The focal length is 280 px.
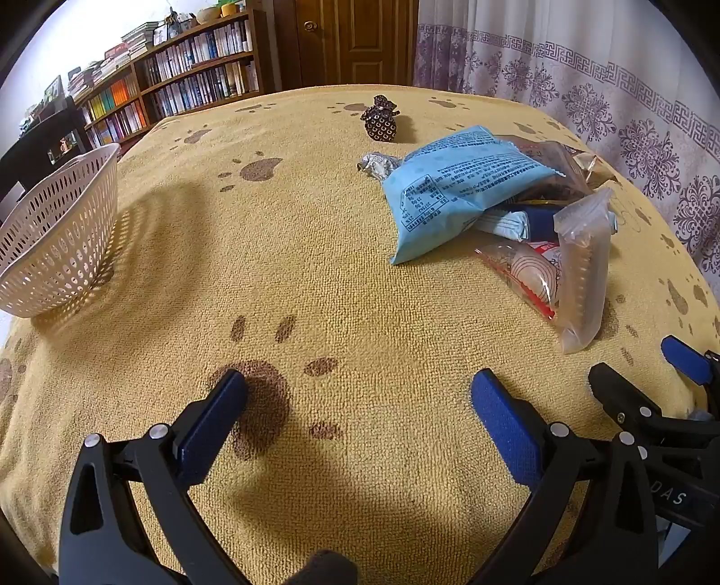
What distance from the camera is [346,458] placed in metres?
0.09

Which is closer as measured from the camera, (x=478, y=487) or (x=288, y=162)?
(x=478, y=487)

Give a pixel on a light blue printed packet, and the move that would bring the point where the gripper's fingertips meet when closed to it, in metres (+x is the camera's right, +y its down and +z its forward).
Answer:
[450, 189], offset (0.046, -0.087, -0.005)

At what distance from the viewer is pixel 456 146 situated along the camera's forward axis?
0.454 ft

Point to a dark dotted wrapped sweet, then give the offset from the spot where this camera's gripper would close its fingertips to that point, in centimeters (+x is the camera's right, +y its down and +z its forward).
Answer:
(380, 119), offset (2.2, -20.1, 9.5)

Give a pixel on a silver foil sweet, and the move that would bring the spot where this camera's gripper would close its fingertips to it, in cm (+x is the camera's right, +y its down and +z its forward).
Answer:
(378, 163), offset (1.6, -13.3, 6.1)

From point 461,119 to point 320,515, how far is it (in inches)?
16.36

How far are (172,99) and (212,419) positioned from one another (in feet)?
6.28

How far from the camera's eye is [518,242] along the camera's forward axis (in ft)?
0.41

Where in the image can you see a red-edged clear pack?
(527, 274)

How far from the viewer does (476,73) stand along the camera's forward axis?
2.396 feet

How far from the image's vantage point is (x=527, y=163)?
114mm

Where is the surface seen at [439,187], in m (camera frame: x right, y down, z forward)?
(0.041, -0.053, 0.127)

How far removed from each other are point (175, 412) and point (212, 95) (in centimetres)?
175.3

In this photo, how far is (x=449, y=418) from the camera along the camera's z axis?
10.1 centimetres

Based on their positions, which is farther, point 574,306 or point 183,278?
point 183,278

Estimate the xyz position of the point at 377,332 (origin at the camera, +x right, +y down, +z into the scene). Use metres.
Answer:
(0.009, 0.017, 0.125)

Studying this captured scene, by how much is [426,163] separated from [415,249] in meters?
0.05

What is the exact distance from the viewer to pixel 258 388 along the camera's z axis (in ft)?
0.36

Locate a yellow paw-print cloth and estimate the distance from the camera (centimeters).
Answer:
(315, 252), 15.4 centimeters

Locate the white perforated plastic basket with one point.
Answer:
(59, 239)

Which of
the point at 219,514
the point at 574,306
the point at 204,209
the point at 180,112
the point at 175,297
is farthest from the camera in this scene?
the point at 180,112

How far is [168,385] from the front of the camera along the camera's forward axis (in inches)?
4.16
